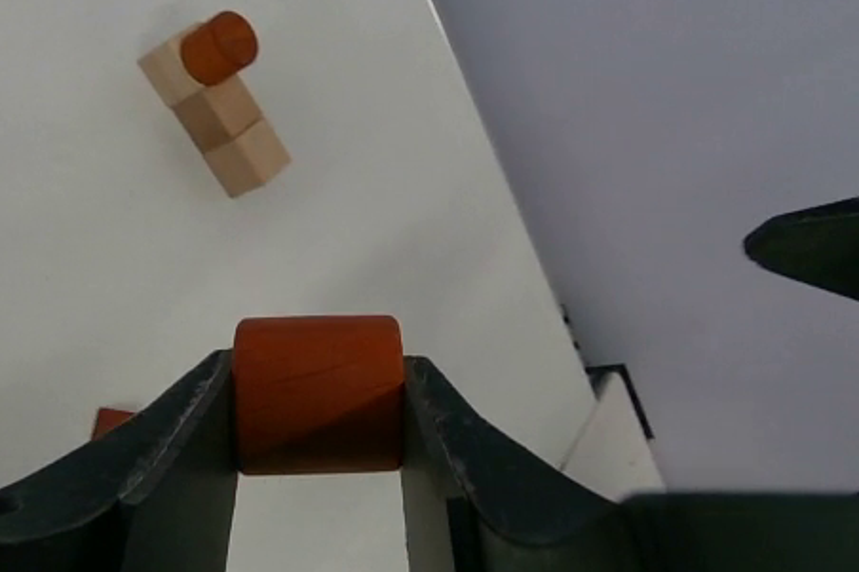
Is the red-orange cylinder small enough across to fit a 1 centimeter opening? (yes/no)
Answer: no
